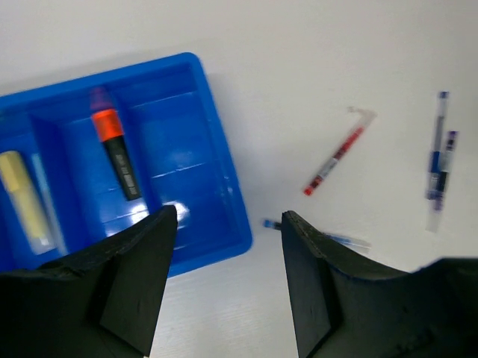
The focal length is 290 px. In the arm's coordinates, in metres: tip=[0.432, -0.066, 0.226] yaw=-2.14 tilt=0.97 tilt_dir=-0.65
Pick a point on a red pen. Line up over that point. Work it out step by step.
Red pen: at (367, 115)
Spot straight below the gripper: (216, 210)
Offset right in the image ≈ 0.198 m
Offset up in the image ≈ 0.126 m
Image right, in the arm's axes = (cos(yaw), sin(yaw)) = (cos(-2.14), sin(-2.14)) = (-0.539, -0.842)
Image up, in the arm's axes = (-sin(yaw), cos(yaw)) = (0.842, -0.539)
Move = offset right × image right + offset up × image up = 0.198 × (-0.539, -0.842) + 0.126 × (0.842, -0.539) = (-0.001, -0.235) m
New position = tip + move = (0.432, -0.066) + (-0.001, -0.235) = (0.431, -0.301) m
Length of the move = √((-0.001)² + (-0.235)²) = 0.235 m
Already lined up (within 0.02 m)? 0.235 ≥ 0.02, so no
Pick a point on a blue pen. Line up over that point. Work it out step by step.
Blue pen: at (444, 95)
Spot straight below the gripper: (216, 210)
Offset right in the image ≈ 0.311 m
Offset up in the image ≈ 0.158 m
Image right, in the arm's axes = (cos(yaw), sin(yaw)) = (cos(-2.14), sin(-2.14)) = (-0.539, -0.842)
Image up, in the arm's axes = (-sin(yaw), cos(yaw)) = (0.842, -0.539)
Move = offset right × image right + offset up × image up = 0.311 × (-0.539, -0.842) + 0.158 × (0.842, -0.539) = (-0.035, -0.347) m
New position = tip + move = (0.432, -0.066) + (-0.035, -0.347) = (0.397, -0.413) m
Length of the move = √((-0.035)² + (-0.347)²) = 0.349 m
Already lined up (within 0.02 m)? 0.349 ≥ 0.02, so no
